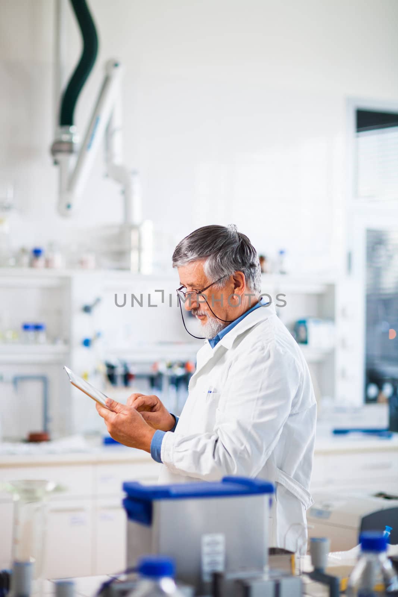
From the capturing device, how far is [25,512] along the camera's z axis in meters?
1.12

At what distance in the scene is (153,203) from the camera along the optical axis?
13.4 feet

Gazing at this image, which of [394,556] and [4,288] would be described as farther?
[4,288]

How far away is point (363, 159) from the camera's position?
4.64 metres

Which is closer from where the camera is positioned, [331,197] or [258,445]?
[258,445]

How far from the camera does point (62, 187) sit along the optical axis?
3.66m

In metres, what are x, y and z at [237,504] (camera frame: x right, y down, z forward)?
(0.07, 0.35, 1.10)

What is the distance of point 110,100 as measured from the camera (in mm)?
3701

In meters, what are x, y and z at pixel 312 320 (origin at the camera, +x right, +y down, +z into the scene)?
(0.74, 0.14, 4.20)

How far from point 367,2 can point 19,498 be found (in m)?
4.62

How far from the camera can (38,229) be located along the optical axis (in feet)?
12.6

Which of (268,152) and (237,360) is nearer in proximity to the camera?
(237,360)

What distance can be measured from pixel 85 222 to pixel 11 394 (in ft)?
3.67

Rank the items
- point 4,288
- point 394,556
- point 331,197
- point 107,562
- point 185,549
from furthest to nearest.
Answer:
point 331,197 → point 4,288 → point 107,562 → point 394,556 → point 185,549

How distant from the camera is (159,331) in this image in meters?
4.06

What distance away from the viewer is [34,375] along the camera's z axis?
3.81 metres

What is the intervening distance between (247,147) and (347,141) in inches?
30.7

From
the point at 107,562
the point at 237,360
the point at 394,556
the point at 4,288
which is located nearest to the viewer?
the point at 394,556

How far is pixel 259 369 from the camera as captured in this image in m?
1.59

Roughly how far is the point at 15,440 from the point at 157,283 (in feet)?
4.04

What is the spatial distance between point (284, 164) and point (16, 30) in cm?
189

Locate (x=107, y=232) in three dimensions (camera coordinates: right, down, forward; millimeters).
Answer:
(-560, -405, 3961)

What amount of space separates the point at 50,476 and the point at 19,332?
0.97m
